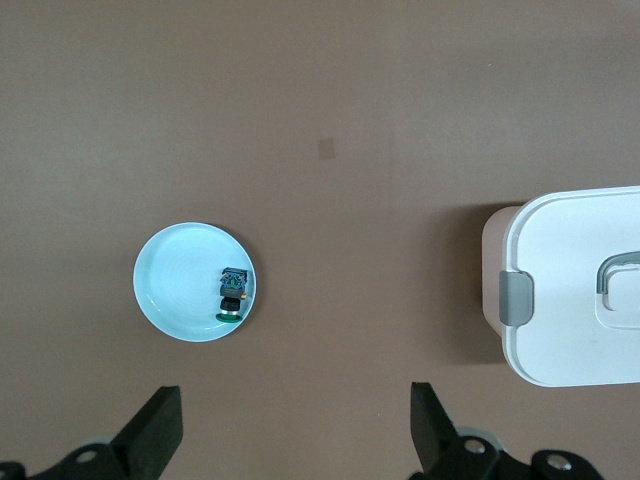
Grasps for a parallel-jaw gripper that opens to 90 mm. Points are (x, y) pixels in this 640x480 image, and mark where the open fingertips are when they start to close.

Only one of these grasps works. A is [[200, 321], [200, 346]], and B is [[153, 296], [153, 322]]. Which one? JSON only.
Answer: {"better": "A", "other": "slips"}

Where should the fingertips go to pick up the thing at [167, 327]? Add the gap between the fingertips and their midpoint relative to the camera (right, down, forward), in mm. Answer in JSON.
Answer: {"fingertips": [[217, 300], [223, 343]], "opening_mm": 70, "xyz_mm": [-160, 121, 603]}

